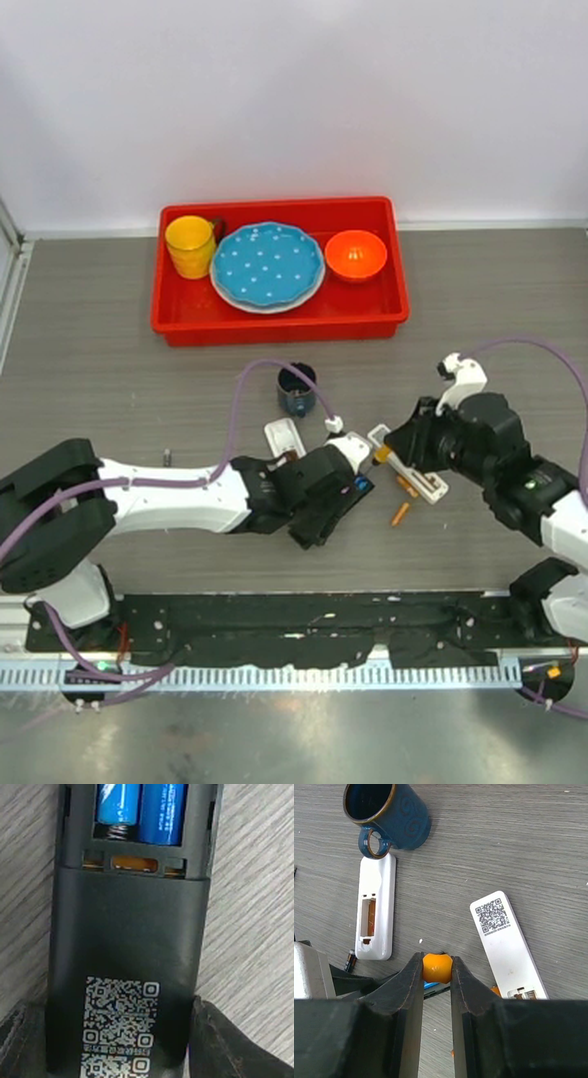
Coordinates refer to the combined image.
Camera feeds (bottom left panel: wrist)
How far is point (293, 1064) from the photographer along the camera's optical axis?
166 mm

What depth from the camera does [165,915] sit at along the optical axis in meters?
0.13

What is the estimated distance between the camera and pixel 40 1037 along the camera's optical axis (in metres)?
0.13

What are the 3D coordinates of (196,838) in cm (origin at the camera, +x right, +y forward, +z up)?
(1.2, 12.9, 2.2)

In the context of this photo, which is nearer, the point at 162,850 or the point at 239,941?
the point at 162,850

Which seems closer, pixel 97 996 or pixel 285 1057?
pixel 97 996

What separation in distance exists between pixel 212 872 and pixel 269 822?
20 mm

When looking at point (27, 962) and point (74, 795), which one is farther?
point (27, 962)

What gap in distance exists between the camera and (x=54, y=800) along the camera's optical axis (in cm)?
13.6

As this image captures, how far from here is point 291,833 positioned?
0.14 meters

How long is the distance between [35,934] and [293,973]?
7.5cm

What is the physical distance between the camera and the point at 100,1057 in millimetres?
98

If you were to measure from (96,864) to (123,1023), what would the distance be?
0.04 meters

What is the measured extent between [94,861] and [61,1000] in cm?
3.7

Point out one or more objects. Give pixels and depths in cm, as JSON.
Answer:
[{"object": "black remote", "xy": [131, 916], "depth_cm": 13.2}]

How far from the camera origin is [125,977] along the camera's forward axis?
13.5 centimetres

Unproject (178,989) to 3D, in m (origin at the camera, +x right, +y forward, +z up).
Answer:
(0.008, 0.138, -0.015)

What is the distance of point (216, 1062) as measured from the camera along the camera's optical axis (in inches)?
4.14
